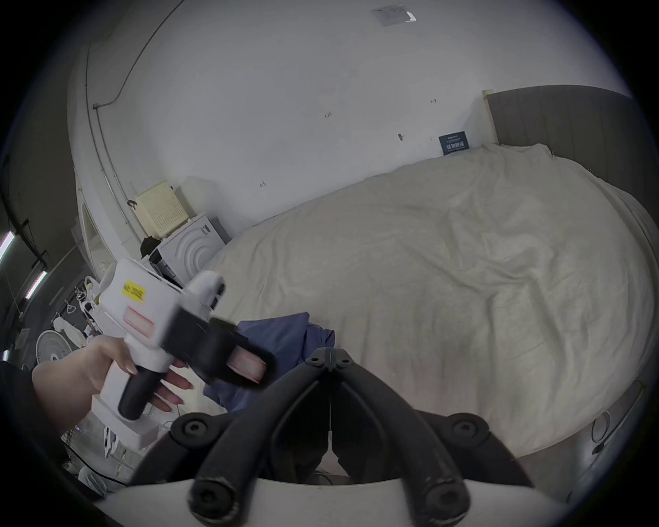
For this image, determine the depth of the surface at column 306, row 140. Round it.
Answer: 41 in.
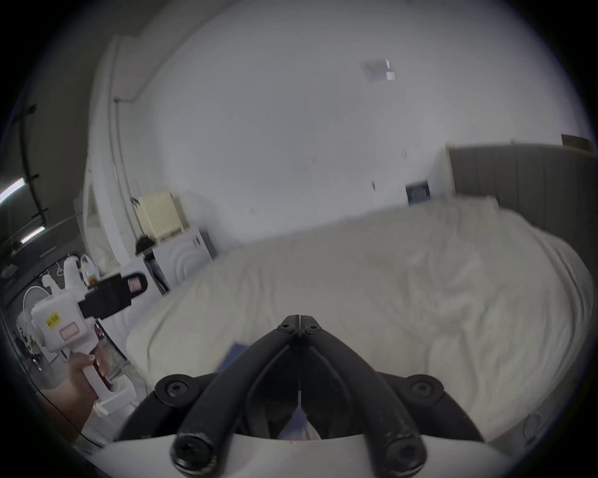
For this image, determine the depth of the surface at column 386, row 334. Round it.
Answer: 12 in.
